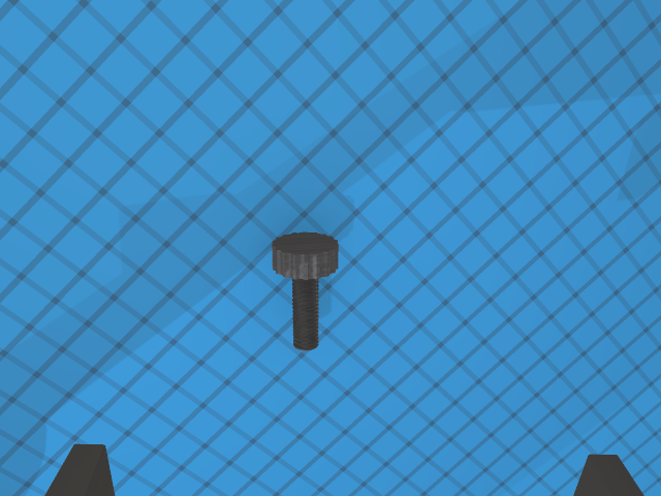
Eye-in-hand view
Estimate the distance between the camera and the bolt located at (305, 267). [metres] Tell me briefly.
0.164 metres, roughly.

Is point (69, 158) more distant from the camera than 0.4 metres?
No.

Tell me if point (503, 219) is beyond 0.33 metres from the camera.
No.

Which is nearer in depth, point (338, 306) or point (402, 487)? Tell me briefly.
Should be point (338, 306).

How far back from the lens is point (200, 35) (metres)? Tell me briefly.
0.156 metres from the camera.

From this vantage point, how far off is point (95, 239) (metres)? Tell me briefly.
Approximately 0.169 metres.

